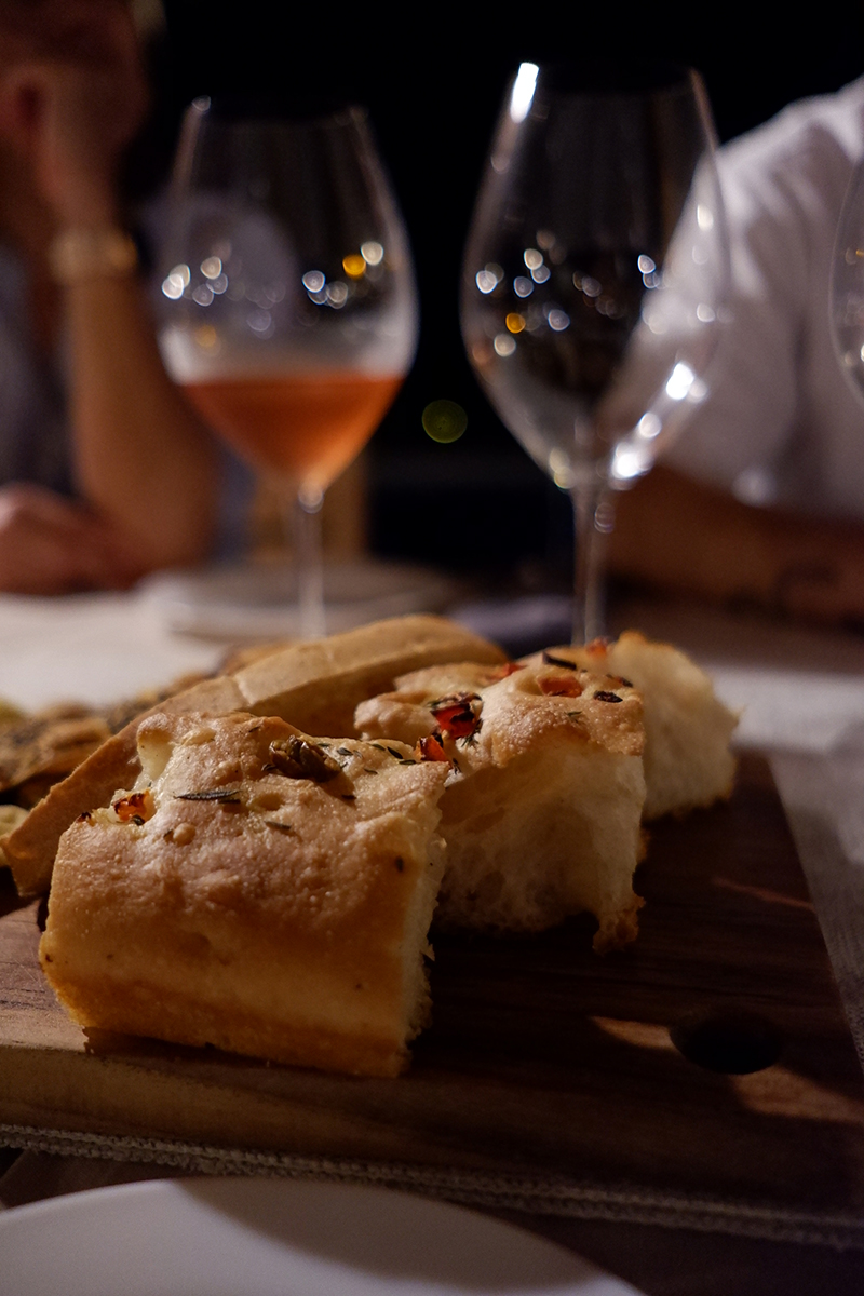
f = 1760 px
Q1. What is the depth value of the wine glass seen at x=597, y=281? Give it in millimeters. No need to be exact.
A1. I'd estimate 611 millimetres.

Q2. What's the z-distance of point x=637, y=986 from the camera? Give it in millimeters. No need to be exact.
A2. About 468 millimetres.

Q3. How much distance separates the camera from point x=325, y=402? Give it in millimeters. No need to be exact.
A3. Approximately 710 millimetres.

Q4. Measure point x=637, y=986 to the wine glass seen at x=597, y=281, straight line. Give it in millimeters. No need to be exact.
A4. About 260 millimetres.

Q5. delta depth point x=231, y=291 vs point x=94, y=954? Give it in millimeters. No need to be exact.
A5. 257 millimetres more distance.

